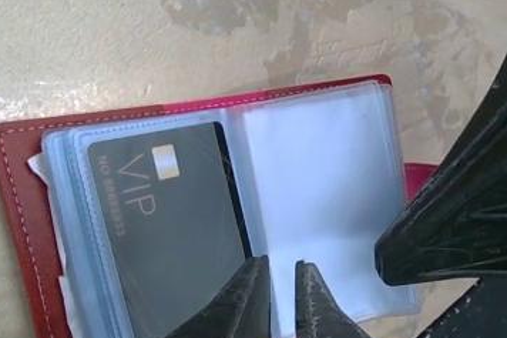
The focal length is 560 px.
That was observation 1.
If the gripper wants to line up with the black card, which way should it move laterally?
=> left
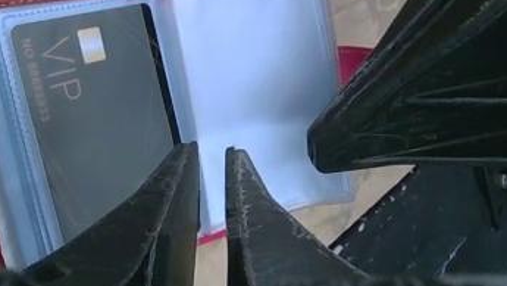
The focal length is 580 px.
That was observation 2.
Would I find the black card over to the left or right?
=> left
